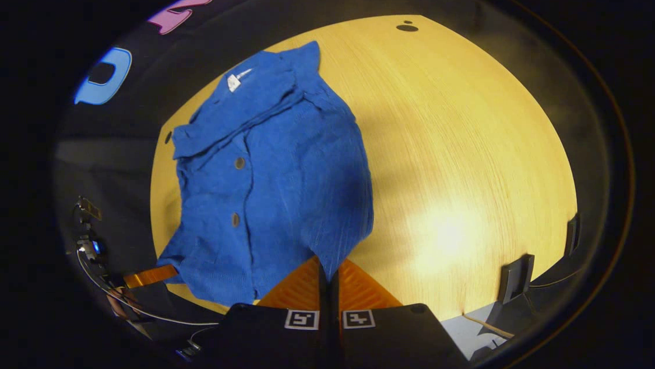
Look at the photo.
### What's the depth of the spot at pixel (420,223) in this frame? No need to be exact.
approximately 8 in

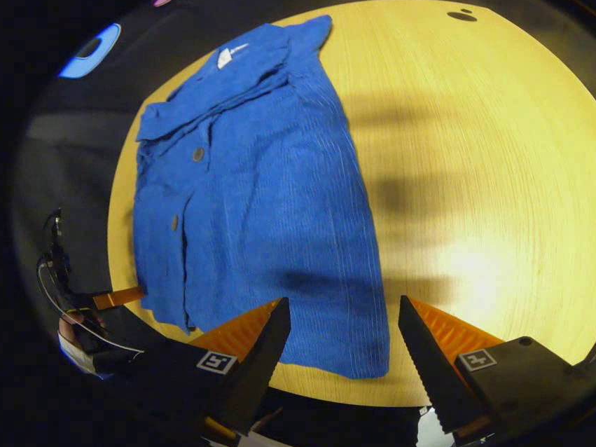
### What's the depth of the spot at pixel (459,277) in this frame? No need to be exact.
approximately 5 in

